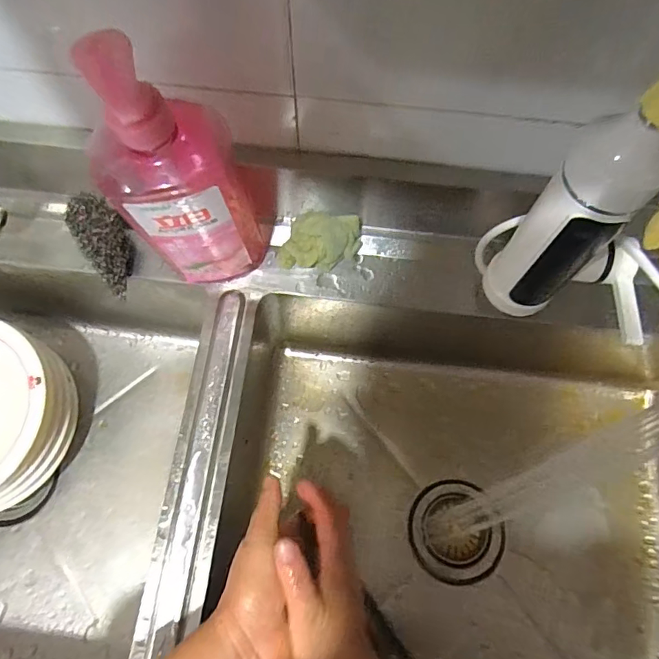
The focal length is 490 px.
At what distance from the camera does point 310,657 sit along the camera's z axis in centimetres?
34.2

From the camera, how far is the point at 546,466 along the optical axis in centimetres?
61.3

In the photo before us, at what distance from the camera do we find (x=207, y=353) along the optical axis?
46.8 centimetres

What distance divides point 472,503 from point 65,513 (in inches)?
19.47

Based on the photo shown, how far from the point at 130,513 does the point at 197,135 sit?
457mm

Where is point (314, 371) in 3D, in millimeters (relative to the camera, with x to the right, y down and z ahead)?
(-20, 56, 643)

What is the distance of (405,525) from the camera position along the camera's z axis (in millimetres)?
586

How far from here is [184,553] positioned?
409mm

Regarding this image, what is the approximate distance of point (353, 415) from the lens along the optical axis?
62.8cm

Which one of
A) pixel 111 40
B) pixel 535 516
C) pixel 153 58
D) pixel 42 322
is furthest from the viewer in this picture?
pixel 42 322

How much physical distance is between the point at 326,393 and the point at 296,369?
5.1 cm

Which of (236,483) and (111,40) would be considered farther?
(236,483)

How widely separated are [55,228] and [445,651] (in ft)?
2.091

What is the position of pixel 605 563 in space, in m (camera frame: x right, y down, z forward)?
(0.326, 0.276, 0.575)

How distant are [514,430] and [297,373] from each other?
289 mm

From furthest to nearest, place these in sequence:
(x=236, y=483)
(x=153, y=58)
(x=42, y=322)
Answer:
(x=42, y=322)
(x=236, y=483)
(x=153, y=58)

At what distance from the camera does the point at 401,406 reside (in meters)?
0.634

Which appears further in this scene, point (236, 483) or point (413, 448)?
point (413, 448)

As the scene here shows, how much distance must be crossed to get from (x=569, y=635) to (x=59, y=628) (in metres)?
0.575

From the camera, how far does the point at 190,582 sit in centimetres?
40.3

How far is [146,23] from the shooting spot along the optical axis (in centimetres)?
43.0

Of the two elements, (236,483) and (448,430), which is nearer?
(236,483)

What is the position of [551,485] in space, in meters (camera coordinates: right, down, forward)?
(0.276, 0.194, 0.606)
